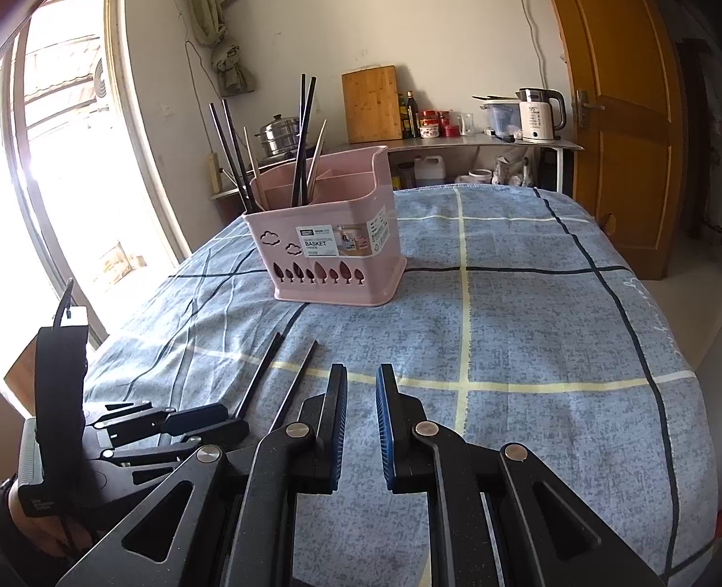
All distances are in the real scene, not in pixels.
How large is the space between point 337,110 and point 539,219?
1.474 m

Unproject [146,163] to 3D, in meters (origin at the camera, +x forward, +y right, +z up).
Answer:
(1.029, -1.055, 0.653)

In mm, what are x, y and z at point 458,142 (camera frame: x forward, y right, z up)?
(1068, 417, 647)

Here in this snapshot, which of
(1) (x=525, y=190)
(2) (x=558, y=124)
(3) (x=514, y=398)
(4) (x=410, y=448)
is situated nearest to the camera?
(4) (x=410, y=448)

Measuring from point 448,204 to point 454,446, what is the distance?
0.462 m

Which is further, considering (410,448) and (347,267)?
(347,267)

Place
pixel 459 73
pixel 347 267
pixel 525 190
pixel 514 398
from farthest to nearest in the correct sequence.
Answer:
pixel 459 73
pixel 525 190
pixel 347 267
pixel 514 398

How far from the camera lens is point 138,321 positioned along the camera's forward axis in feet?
1.214

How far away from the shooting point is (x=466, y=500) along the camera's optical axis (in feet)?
0.158

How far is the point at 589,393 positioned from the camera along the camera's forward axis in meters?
0.146

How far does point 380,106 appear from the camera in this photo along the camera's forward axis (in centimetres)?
130.4

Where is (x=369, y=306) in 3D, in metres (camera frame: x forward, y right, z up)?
(0.288, 0.009, -0.013)

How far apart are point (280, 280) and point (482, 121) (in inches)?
58.38

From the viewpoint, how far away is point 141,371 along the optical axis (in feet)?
0.868

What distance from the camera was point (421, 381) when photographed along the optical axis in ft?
0.652

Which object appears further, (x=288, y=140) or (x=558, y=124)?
(x=288, y=140)

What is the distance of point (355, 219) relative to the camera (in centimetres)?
23.8

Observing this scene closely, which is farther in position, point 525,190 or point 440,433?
point 525,190

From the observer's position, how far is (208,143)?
1296 mm

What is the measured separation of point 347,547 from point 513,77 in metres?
1.767

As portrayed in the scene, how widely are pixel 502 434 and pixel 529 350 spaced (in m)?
0.074

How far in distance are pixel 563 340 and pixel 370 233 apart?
0.614 ft

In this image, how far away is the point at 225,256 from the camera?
1.579ft
